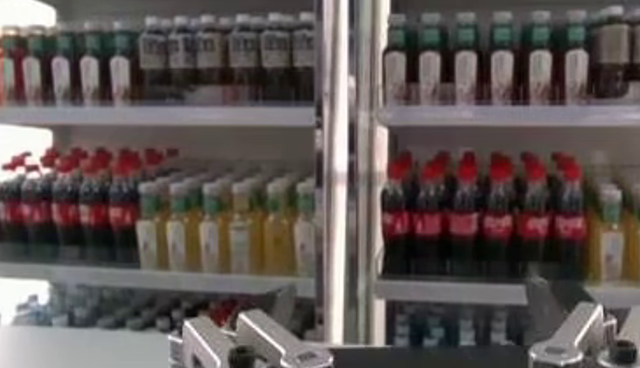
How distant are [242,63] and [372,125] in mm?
320

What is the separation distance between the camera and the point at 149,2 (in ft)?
5.43

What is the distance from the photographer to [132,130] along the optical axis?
171.7 cm

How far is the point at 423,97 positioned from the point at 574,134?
467mm

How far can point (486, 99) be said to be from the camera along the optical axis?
1.17m

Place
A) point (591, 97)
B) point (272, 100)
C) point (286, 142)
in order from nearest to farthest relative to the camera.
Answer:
1. point (591, 97)
2. point (272, 100)
3. point (286, 142)

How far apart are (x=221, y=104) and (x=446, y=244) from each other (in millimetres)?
573

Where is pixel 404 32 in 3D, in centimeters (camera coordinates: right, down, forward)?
(17.6, -31.4, 118.7)

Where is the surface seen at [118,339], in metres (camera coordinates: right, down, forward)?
(-0.241, 0.188, 0.749)

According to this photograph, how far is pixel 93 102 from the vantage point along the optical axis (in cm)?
138.7

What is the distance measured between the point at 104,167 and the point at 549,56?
1019 mm

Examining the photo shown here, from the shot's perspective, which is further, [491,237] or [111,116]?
[111,116]

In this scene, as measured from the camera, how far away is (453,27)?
117.8cm

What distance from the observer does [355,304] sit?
115.2cm

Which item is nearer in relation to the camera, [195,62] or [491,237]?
[491,237]

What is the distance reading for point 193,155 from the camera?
1670mm

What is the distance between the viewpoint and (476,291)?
1.13 meters

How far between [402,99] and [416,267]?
0.35 meters

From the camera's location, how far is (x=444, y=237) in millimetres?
1182

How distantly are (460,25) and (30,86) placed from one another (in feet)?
3.23

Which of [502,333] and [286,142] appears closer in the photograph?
[502,333]

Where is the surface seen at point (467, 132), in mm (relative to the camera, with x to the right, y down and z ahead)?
(374, -131, 1437)

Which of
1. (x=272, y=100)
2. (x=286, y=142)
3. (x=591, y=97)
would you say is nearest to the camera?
(x=591, y=97)
